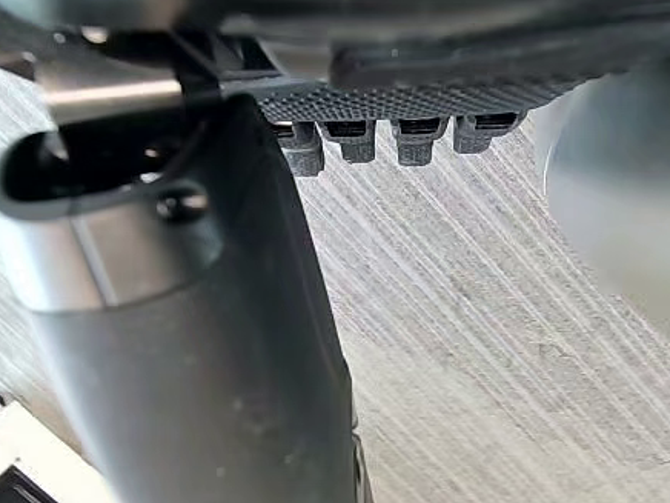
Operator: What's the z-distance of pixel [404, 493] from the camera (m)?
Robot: Estimated at 0.96 m.
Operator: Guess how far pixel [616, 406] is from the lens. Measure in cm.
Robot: It's 70 cm away.
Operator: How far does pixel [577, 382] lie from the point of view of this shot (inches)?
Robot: 28 in or so.
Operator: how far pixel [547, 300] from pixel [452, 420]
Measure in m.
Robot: 0.31 m
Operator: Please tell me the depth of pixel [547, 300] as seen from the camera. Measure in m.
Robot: Roughly 0.67 m.
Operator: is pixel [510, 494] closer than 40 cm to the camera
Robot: No
